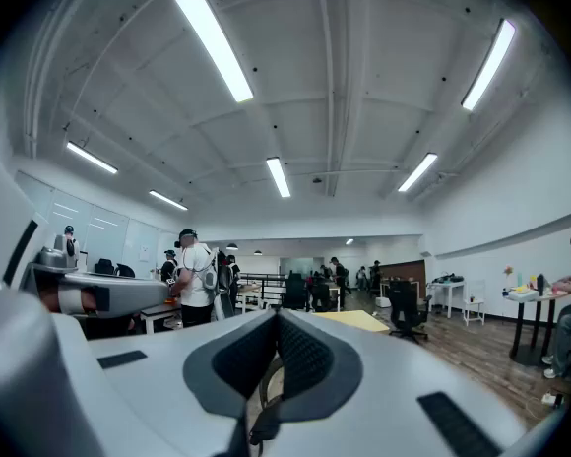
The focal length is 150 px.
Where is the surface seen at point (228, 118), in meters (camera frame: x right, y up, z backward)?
(-1.031, 2.067, -2.323)

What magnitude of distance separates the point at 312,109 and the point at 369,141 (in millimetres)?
1295

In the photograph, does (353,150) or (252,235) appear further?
(252,235)

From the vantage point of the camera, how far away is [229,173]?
3831 millimetres

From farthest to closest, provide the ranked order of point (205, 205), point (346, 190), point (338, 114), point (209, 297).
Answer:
1. point (205, 205)
2. point (346, 190)
3. point (338, 114)
4. point (209, 297)

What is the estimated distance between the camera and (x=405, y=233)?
375.5 centimetres

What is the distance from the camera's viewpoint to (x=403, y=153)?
256.8 centimetres

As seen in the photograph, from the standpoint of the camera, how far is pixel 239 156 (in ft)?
10.73

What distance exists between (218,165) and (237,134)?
1.17 meters

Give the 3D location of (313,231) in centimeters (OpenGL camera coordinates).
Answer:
(80.9, -9.7, -422.1)

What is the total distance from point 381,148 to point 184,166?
189.73 inches

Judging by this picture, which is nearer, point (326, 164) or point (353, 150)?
point (353, 150)

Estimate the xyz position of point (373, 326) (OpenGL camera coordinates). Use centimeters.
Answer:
(79.0, -85.4, -104.9)

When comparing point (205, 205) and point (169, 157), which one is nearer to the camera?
point (169, 157)

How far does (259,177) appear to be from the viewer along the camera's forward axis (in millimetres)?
4057

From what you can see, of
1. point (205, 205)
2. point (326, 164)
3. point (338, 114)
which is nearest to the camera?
point (338, 114)

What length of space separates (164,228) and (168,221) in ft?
1.00

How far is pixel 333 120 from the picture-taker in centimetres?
223.7

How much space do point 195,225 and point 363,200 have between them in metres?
5.82

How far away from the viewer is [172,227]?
4528 mm

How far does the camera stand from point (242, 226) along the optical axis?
4.62m

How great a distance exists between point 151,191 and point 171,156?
103.8 centimetres

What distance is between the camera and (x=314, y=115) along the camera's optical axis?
2.24 metres
